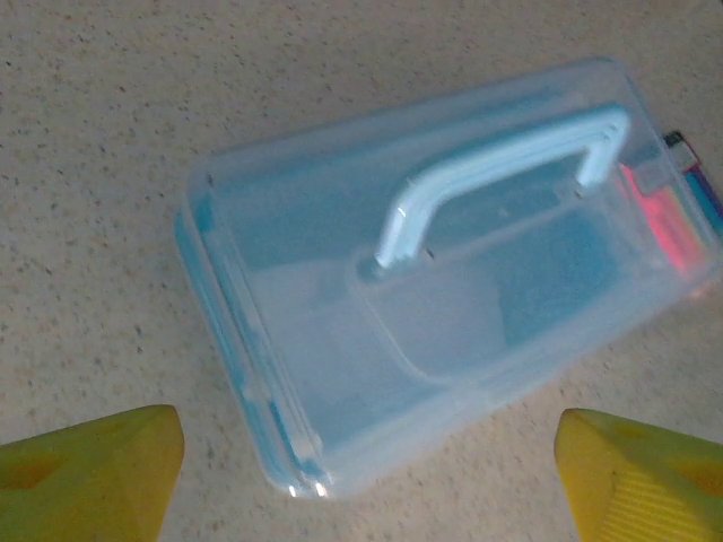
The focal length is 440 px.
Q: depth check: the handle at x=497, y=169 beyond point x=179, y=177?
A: no
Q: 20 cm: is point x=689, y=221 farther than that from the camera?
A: yes
